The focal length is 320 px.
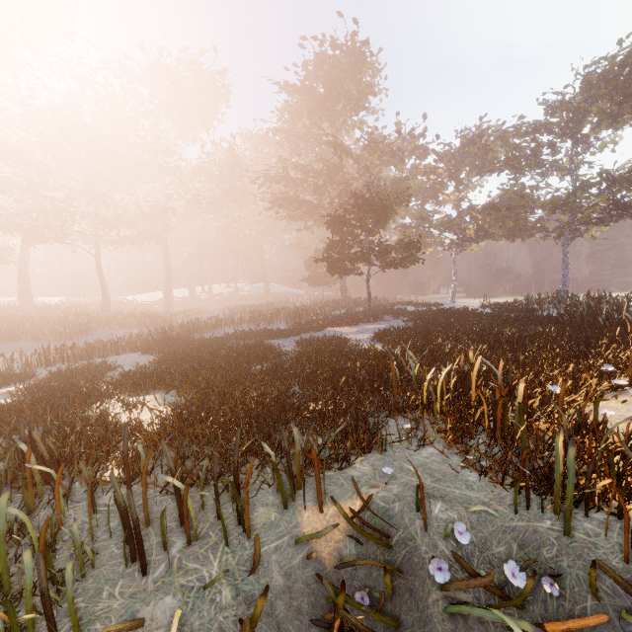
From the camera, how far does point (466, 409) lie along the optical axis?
618cm

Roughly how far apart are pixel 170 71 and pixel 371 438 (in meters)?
52.3

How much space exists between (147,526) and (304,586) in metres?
2.10

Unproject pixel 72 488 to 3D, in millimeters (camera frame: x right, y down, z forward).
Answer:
(-3864, 2735, 5016)

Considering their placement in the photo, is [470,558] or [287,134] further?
[287,134]

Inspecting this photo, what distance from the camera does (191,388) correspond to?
9406 mm

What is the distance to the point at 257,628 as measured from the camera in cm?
313

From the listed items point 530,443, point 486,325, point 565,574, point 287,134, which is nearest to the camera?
point 565,574

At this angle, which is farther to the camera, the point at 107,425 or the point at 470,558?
the point at 107,425

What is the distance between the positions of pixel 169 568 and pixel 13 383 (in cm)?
1399

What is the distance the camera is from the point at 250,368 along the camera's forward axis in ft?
35.8

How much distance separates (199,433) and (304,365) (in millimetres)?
4713

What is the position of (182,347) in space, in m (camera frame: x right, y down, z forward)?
(-6.97, 1.62, 16.47)

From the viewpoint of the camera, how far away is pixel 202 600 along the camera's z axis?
310cm

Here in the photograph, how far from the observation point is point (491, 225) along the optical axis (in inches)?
1289

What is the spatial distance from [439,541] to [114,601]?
131 inches

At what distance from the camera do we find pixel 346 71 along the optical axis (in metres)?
31.9

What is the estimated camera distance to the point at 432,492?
4.13 meters

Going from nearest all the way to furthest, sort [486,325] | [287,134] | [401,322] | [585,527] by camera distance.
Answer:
[585,527]
[486,325]
[401,322]
[287,134]

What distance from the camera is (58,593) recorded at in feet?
10.2

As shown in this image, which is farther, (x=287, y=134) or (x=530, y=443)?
(x=287, y=134)

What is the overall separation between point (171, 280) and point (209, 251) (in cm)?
2608

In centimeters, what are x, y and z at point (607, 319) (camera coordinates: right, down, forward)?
(1240, 15, 1343)
